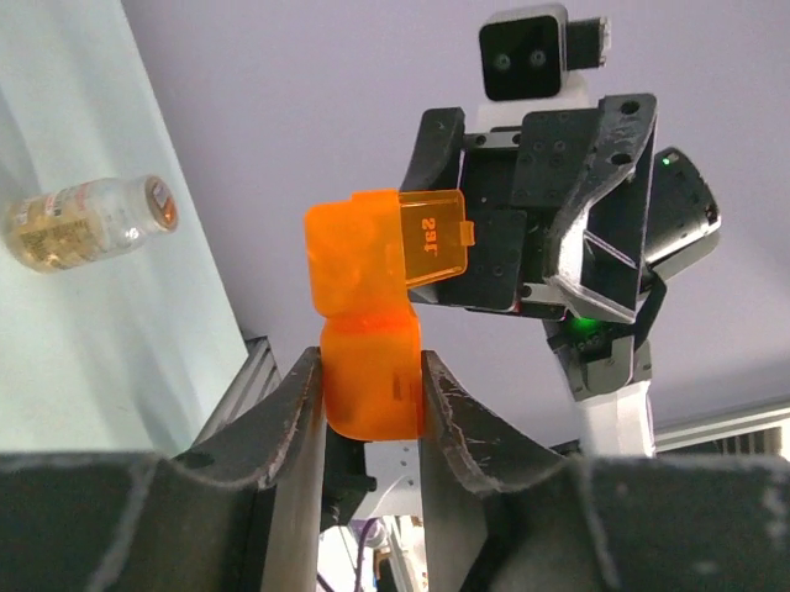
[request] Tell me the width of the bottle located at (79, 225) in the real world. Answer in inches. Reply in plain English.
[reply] The bottle located at (79, 225) has a width of 1.8 inches.
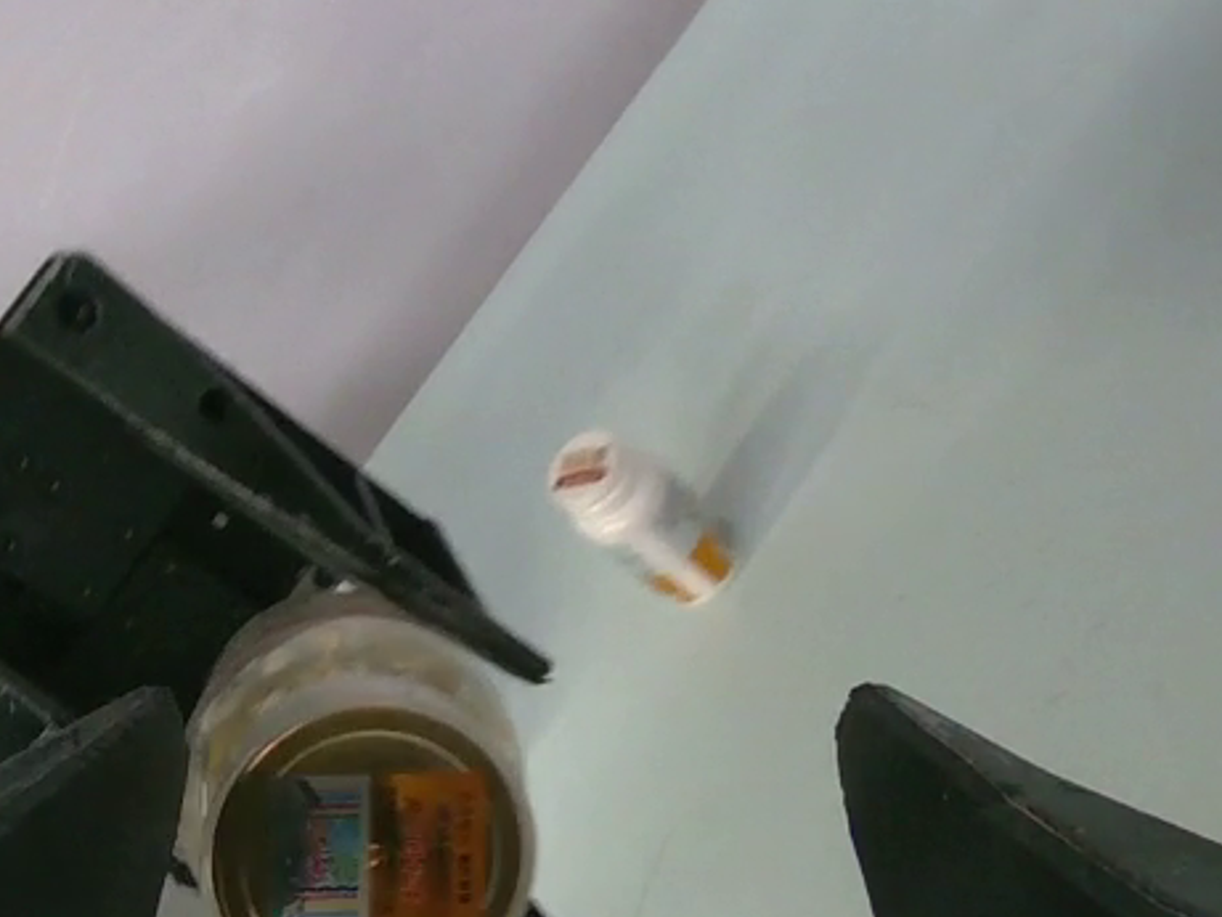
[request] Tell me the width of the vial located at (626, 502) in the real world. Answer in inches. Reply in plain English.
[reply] The vial located at (626, 502) has a width of 1.7 inches.
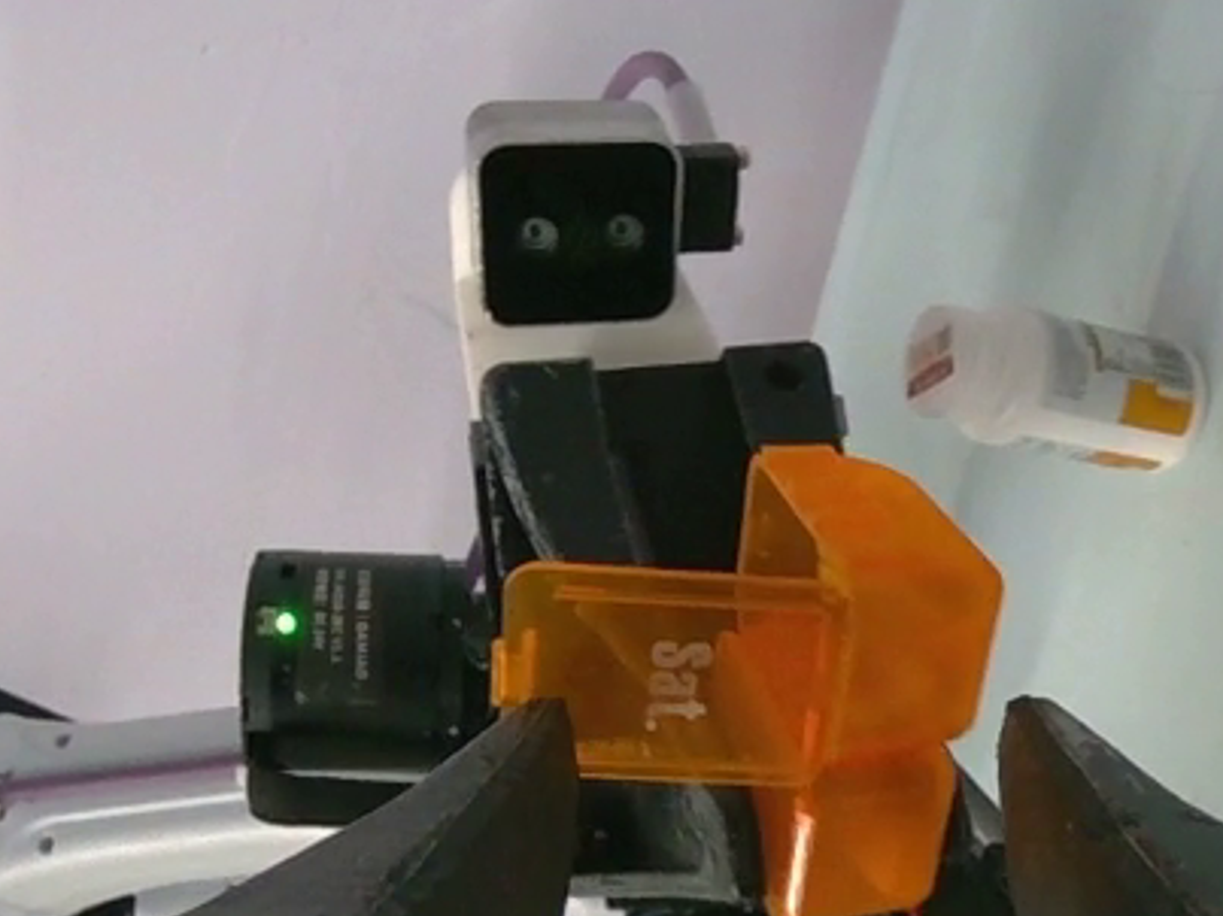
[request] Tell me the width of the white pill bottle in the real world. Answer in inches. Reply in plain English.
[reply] The white pill bottle has a width of 1.8 inches.
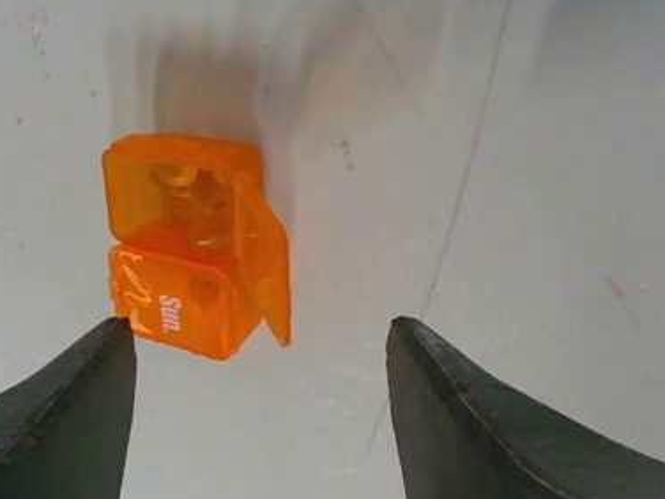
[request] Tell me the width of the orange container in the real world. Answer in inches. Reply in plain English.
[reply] The orange container has a width of 1.9 inches.
